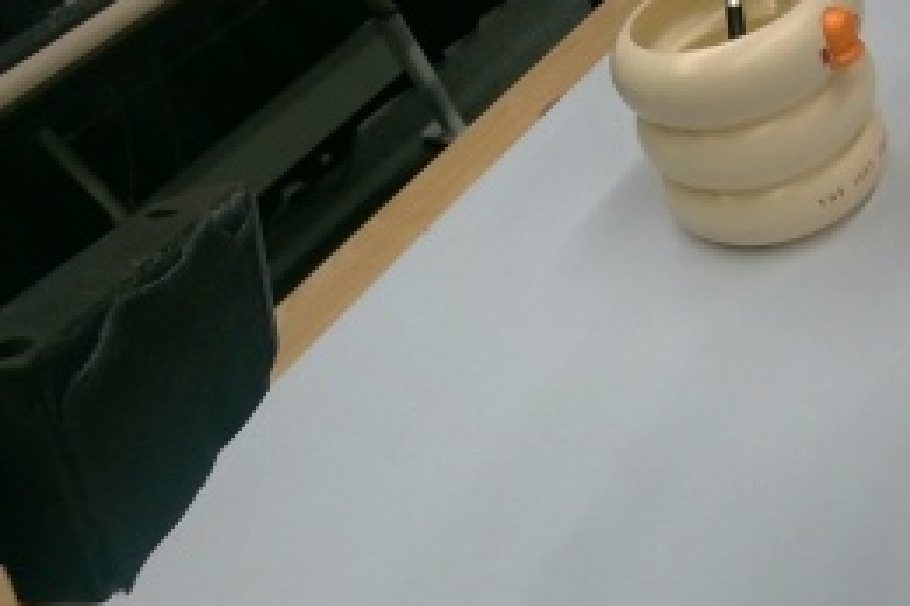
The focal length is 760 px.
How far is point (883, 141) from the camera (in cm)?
32.5
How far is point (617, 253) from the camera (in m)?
0.38
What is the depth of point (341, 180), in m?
2.17
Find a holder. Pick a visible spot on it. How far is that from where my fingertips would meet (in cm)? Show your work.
Where the fingertips would meet: at (638, 262), depth ≈ 11.2 cm
Holder: at (754, 96), depth ≈ 28.3 cm
Forward = object depth - fingertip depth = 28.3 - 11.2 = 17.1 cm
Right of the fingertips ≈ 5.9 cm
Down from the fingertips ≈ -5.9 cm
Total distance = √(forward² + right² + down²) = √(17.1² + 5.9² + (-5.9)²) = 19.0 cm
